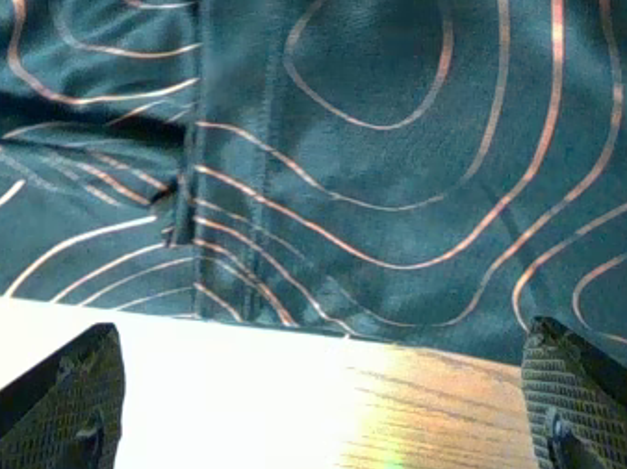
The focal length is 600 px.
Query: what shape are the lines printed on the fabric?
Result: wavy, curved contours
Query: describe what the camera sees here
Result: A dark teal fabric item with wavy copper and pale lines lies on a brightly lit wooden surface, with two dark gripper fingertips at the bottom corners.
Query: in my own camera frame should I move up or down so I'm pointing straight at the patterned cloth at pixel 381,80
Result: Up
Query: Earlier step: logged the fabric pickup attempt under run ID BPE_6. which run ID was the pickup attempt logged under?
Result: It was logged under run ID BPE_6.
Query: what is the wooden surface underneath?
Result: The wooden surface is under the dark teal fabric with the wavy lines.
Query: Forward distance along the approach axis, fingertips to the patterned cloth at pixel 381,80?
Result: 8.2 cm
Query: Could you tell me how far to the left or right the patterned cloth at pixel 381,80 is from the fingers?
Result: Right: 1.6 cm
